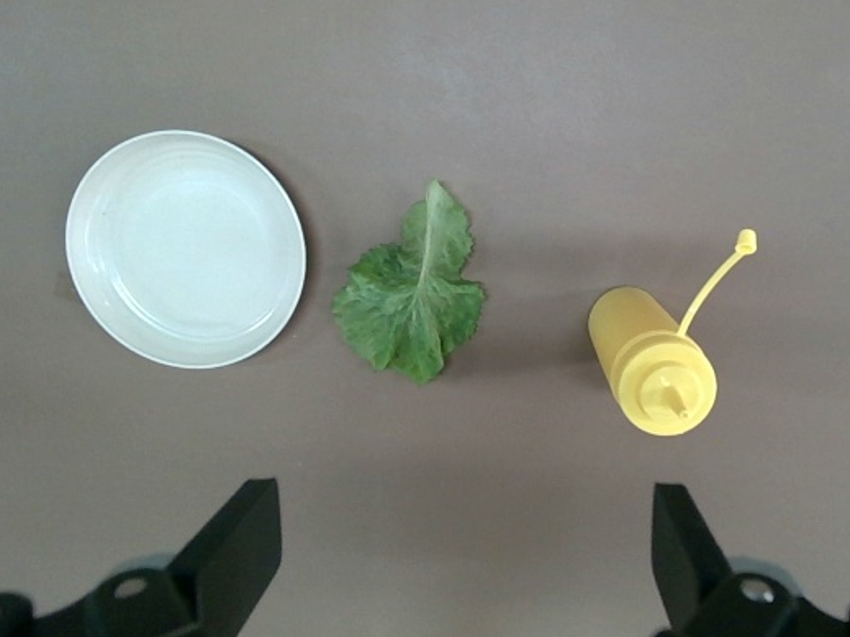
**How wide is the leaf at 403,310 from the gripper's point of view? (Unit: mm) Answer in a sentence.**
For the leaf at 403,310, the width is 142 millimetres.

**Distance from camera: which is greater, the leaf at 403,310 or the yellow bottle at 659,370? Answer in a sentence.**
From the camera's viewpoint, the farther of the leaf at 403,310 and the yellow bottle at 659,370 is the leaf.

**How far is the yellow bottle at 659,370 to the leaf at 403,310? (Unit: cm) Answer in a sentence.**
The direct distance between the yellow bottle at 659,370 and the leaf at 403,310 works out to 23.6 centimetres.

